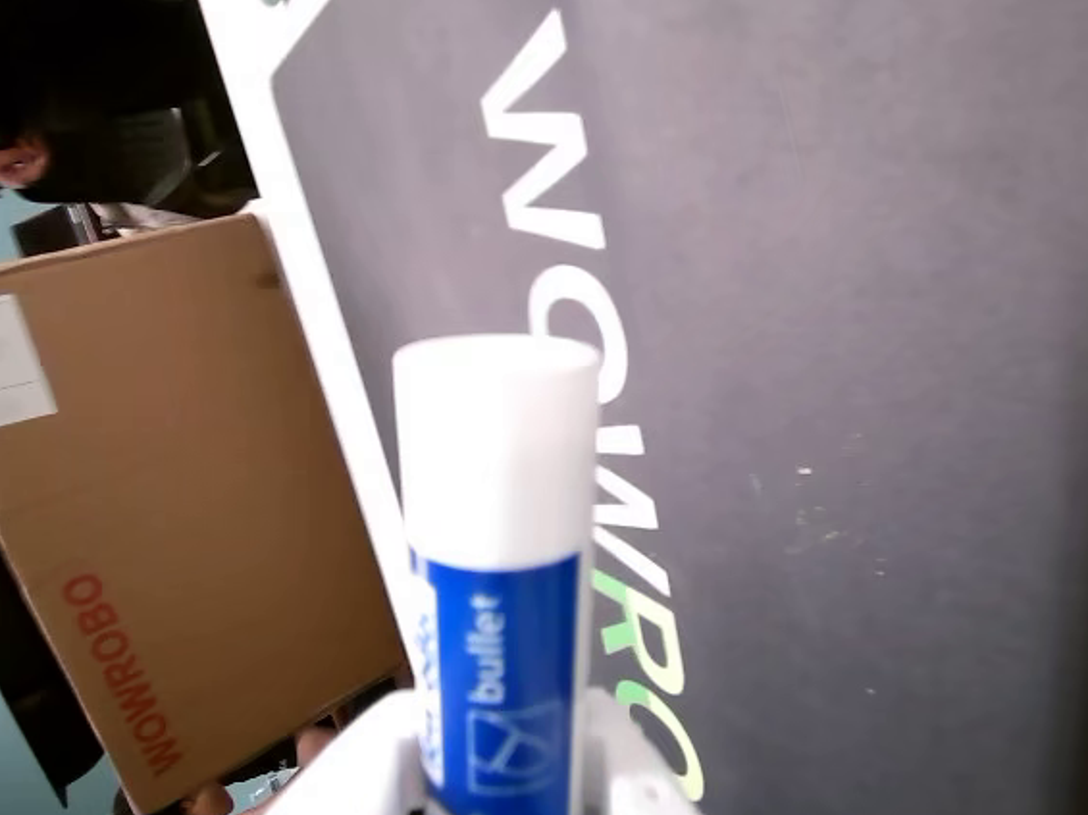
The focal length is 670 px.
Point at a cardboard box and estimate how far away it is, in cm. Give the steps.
Position in the image: (129, 511)
Edges: (74, 249), (245, 761)
Apparent size = √((245 - 74)² + (761 - 249)²) = 540 px
Physical size ≈ 39.8 cm
Depth = focal length × physical size / apparent size = 670 × 39.8 / 540 = 49.4 cm
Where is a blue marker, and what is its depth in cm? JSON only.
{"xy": [493, 569], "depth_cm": 7.1}
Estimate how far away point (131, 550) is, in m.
0.463
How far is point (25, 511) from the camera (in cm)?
42.7
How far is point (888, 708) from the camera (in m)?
0.133
